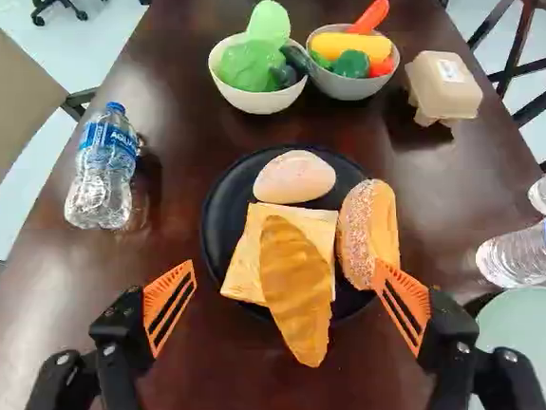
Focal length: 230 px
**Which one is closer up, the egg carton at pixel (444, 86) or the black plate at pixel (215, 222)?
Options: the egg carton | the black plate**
the black plate

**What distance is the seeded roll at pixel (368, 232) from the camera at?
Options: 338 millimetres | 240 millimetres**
240 millimetres

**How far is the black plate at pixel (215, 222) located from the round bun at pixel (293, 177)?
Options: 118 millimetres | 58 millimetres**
118 millimetres

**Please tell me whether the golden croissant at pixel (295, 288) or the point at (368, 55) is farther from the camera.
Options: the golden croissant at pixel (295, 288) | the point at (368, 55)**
the point at (368, 55)

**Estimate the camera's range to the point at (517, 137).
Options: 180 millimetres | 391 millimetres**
391 millimetres

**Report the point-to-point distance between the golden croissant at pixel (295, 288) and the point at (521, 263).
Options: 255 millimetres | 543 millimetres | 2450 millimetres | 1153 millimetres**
255 millimetres

